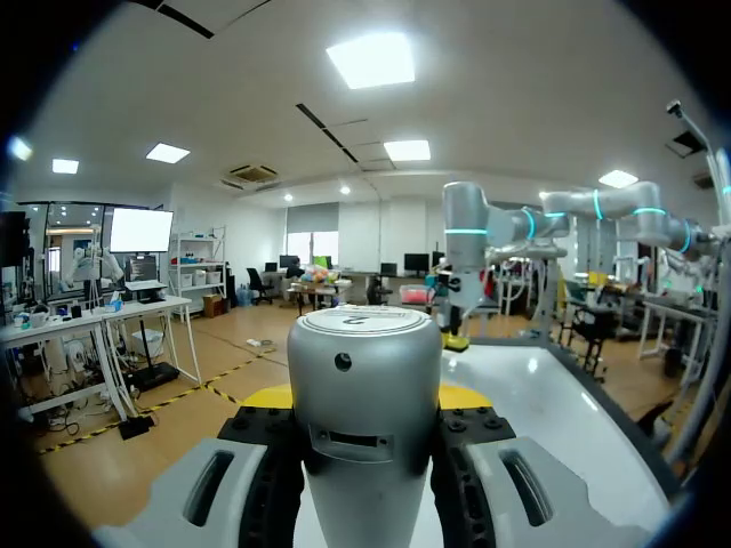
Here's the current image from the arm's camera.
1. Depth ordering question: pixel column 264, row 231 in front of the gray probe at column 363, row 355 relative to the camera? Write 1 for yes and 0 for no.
0
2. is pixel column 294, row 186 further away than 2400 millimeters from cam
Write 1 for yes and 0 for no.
1
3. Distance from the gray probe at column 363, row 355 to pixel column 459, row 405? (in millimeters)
47 millimeters
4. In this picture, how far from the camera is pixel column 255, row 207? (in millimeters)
5035 millimeters
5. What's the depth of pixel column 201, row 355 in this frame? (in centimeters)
209.1 centimeters
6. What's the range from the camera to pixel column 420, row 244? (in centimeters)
480.6 centimeters
